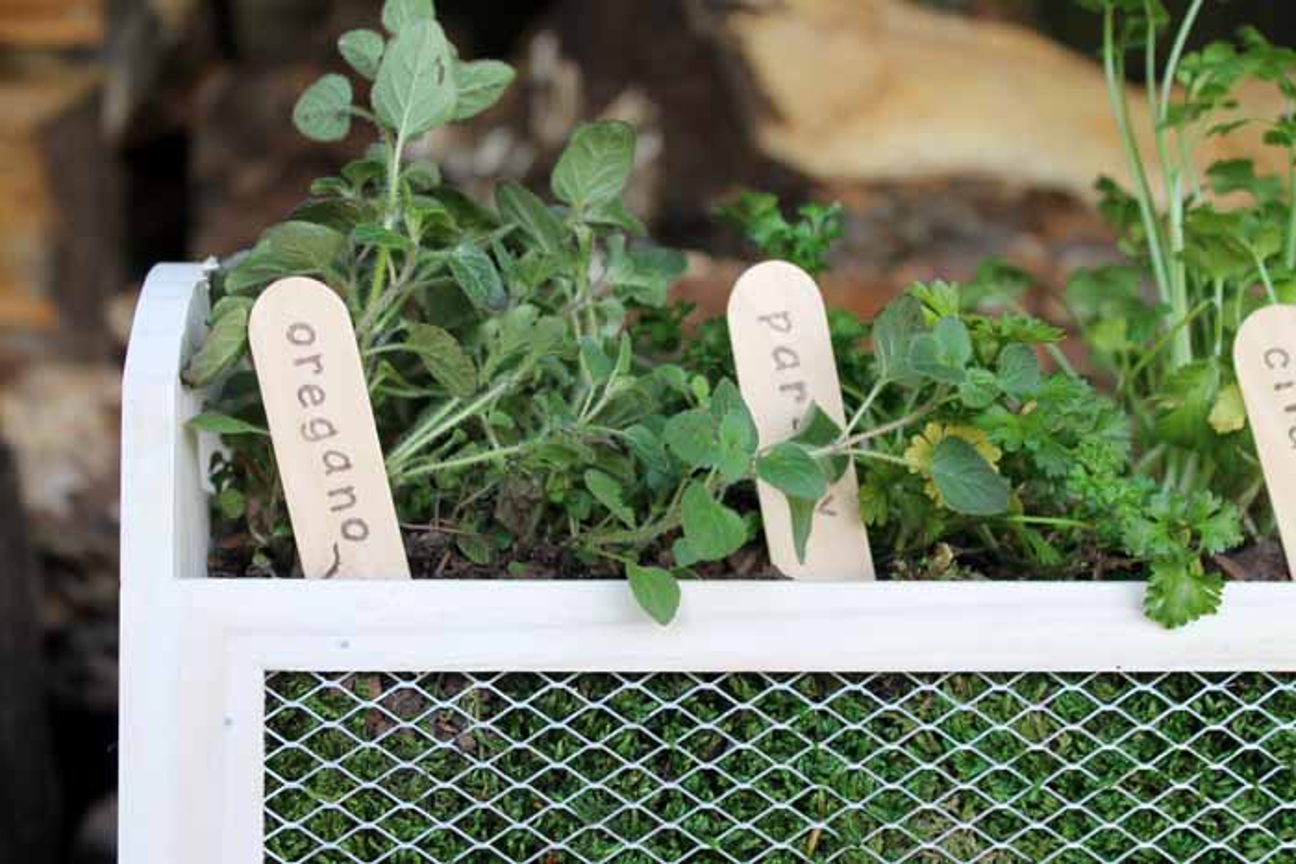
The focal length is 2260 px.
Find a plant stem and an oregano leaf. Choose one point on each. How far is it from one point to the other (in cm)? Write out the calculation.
Plant stem: pixel (1134, 148), depth ≈ 50.3 cm
Oregano leaf: pixel (415, 80), depth ≈ 43.6 cm
Gap across the image ≈ 15.3 cm
Depth gap = 50.3 − 43.6 = 6.7 cm
Straight-line distance = √(gap across the image² + depth gap²) = √(15.3² + 6.7²) = 16.7 cm
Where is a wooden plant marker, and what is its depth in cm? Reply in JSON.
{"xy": [782, 406], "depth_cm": 44.1}
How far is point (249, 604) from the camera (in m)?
0.409
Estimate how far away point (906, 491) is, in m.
0.439
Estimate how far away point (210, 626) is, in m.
0.409
